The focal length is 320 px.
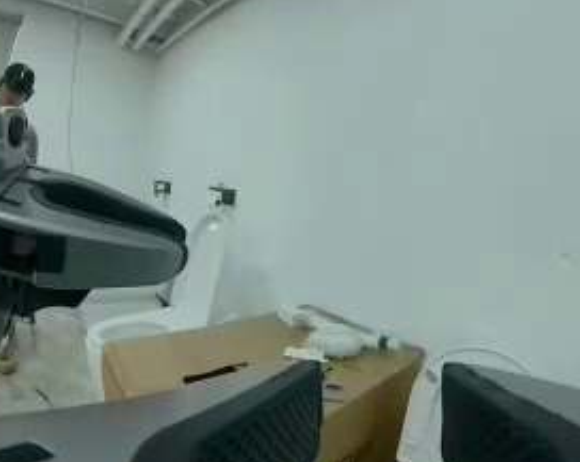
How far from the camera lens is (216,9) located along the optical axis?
236.1 cm

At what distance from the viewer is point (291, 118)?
1558mm

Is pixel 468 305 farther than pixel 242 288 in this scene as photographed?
No

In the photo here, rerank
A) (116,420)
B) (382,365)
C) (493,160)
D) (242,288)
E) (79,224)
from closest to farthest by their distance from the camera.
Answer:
(116,420), (79,224), (493,160), (382,365), (242,288)

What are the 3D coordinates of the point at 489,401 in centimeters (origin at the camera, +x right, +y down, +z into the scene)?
(4.7, 4.4, 6.5)

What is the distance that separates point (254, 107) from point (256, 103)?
0.027 metres

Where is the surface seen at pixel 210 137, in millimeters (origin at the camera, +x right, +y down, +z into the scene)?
(-567, -638, 2235)

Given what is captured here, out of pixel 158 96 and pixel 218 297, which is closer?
pixel 218 297

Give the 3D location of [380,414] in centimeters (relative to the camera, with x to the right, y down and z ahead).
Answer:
(24.0, 54.3, 85.5)

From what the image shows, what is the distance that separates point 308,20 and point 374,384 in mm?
1659

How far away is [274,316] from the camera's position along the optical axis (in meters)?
1.295

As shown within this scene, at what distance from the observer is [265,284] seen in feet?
5.580

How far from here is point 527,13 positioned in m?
0.695

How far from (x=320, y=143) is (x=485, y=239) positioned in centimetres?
82.0

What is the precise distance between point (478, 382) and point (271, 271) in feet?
5.231

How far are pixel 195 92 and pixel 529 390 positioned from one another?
9.216 ft

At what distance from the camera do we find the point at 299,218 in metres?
1.493

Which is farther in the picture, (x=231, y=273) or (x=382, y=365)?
(x=231, y=273)

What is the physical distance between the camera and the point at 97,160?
10.094 ft

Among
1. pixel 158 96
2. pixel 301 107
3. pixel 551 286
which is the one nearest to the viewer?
pixel 551 286

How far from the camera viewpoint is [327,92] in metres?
1.365

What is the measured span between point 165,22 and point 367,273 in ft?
10.583

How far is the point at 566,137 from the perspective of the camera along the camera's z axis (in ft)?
2.121
